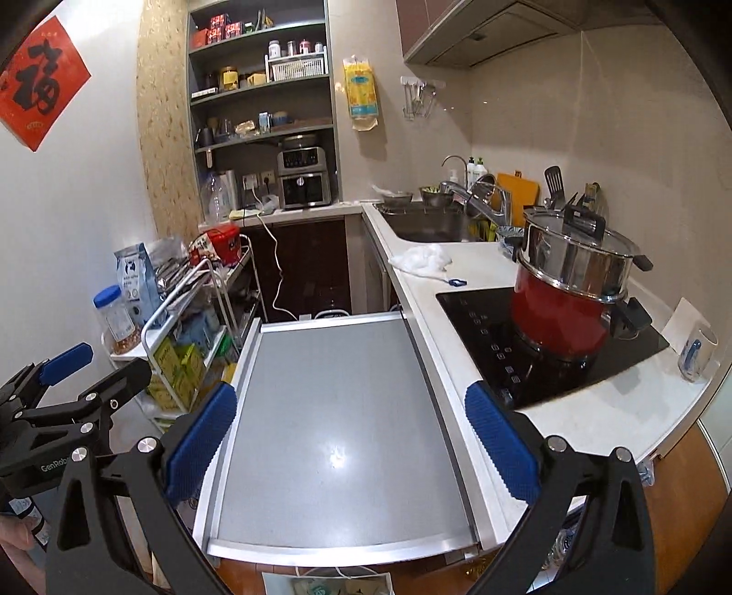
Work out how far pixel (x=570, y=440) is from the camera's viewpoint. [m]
0.23 m
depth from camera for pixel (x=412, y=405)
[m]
0.46 m
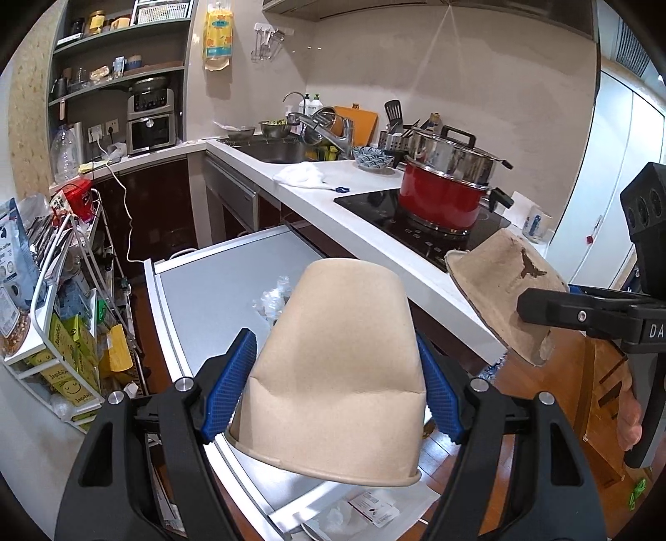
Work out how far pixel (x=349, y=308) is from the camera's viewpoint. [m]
0.10 m
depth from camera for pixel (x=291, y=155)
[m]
1.34 m
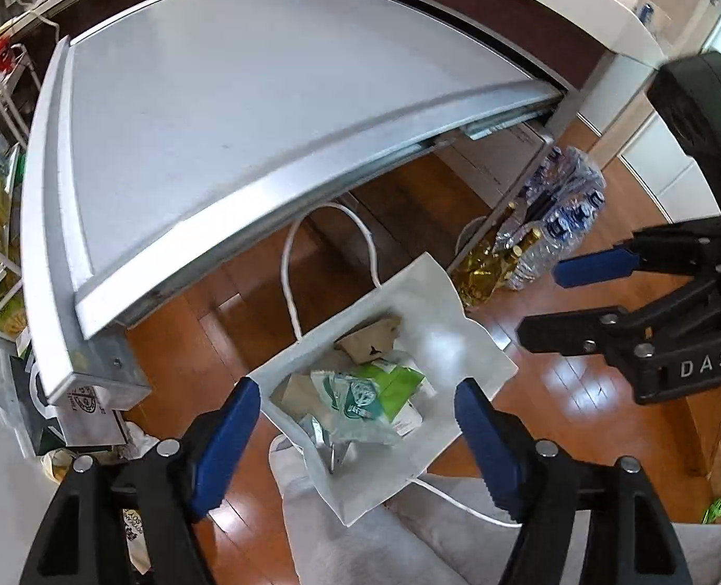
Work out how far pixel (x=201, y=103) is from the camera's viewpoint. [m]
0.15 m
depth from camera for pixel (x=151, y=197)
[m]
0.12 m
